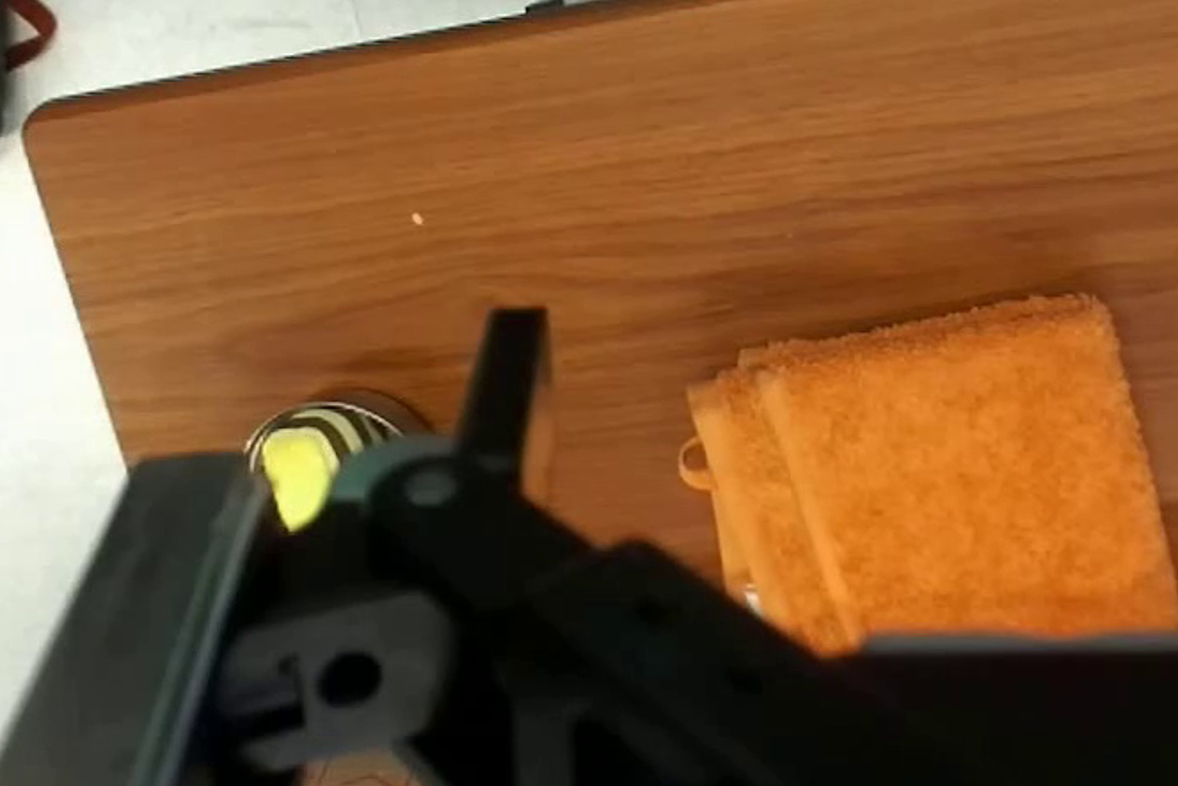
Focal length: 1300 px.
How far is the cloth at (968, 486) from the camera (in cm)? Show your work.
Actual size ≈ 18.0 cm
Opposite edges: (716, 532), (1148, 455)
Size in pixels = sqrt((1148 - 716)^2 + (532 - 455)^2) = 439 px
Depth = focal length * actual size / size in pixels = 1300 * 18.0 / 439 = 53.3 cm
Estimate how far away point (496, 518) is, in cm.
11.0
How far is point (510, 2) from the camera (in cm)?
131.6
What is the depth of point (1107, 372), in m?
0.52
